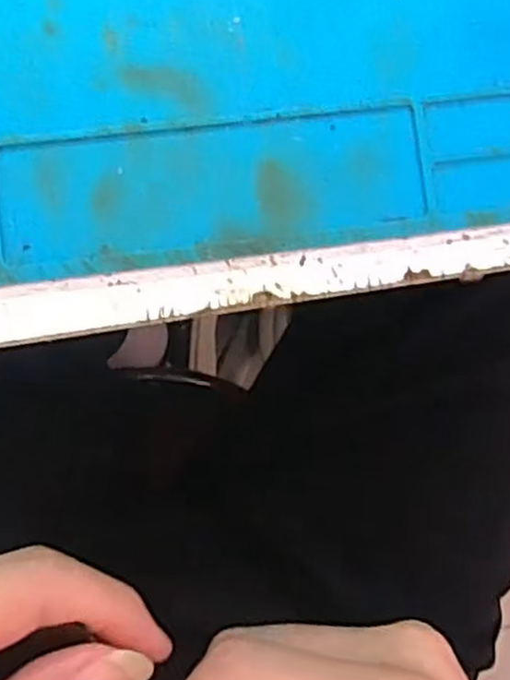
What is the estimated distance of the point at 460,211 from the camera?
176 millimetres

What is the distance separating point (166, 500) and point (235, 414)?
67mm

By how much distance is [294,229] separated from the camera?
172 mm

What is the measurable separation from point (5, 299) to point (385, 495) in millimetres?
323

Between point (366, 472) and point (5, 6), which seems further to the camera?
point (366, 472)

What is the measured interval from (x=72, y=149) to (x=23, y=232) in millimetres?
22

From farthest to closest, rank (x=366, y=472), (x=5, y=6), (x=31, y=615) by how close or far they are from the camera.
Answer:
(x=366, y=472) > (x=31, y=615) > (x=5, y=6)

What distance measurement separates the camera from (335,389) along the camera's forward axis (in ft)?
1.50

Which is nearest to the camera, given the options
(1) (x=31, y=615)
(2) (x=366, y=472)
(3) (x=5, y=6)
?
(3) (x=5, y=6)

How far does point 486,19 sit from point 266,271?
8.4 centimetres

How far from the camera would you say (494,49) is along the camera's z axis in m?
0.18

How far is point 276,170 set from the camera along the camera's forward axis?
0.560ft

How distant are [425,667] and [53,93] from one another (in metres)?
0.17

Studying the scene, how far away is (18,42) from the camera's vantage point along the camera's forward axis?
0.16 metres

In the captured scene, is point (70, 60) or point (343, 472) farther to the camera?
point (343, 472)

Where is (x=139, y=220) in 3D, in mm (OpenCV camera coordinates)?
(-27, -28, 167)

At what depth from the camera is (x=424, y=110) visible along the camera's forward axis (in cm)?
17.4

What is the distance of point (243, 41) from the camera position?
0.17 meters

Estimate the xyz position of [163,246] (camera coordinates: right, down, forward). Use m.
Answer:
(-0.021, -0.022, 0.168)

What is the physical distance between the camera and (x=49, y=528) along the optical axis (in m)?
0.44

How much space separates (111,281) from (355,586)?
1.068 feet

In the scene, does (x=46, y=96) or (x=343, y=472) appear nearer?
(x=46, y=96)

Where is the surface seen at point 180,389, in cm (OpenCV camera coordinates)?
(-4.7, 3.0, 46.4)
